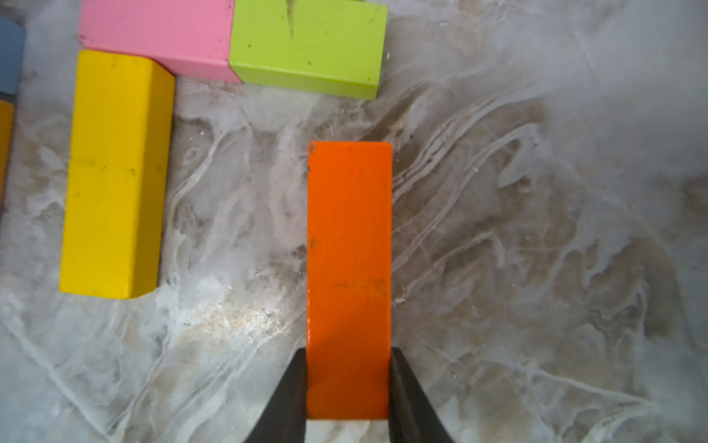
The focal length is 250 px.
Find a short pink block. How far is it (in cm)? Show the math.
Position in the image: (157, 34)
Opposite edges: (80, 41), (230, 41)
Size in the image = 230 - 80 = 150 px
Real size: about 5.9 cm
Depth = focal length * real size / size in the image = 250 * 5.9 / 150 = 9.8 cm
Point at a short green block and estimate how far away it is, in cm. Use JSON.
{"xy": [306, 41], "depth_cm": 9.7}
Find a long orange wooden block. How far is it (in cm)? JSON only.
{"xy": [349, 268], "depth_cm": 8.3}
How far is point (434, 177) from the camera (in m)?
0.113
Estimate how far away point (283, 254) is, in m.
0.114
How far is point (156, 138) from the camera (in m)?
0.103
